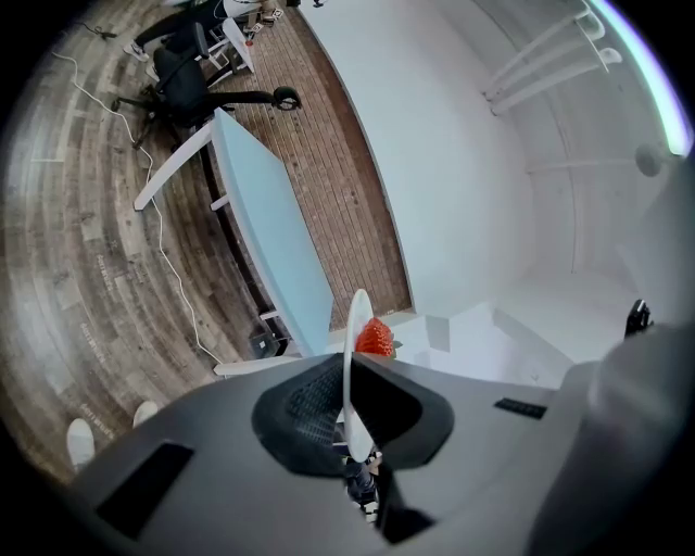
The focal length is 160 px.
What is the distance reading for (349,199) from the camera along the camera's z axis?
48.02 inches

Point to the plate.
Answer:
(346, 367)

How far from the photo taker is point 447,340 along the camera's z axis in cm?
125.4

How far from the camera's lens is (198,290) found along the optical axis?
34.69 inches

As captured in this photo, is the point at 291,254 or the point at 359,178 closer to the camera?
the point at 291,254

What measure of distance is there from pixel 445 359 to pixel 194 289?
7.577ft

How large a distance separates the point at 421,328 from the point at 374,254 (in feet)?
2.595

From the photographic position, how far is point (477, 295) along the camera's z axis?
135.3cm

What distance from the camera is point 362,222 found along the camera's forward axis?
4.188 feet

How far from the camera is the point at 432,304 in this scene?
1.361 metres

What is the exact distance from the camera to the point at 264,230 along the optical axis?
589mm

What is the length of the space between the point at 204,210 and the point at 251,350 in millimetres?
1240

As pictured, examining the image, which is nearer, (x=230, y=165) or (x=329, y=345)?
(x=230, y=165)

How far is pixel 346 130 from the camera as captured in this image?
1.047 metres

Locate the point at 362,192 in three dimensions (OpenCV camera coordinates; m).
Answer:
(0.112, -0.657, 1.207)

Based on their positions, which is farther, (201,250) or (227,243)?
(227,243)

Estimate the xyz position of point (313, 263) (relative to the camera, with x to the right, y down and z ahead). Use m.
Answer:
(-0.246, -0.090, 1.145)

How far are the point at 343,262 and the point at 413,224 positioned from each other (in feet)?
2.073
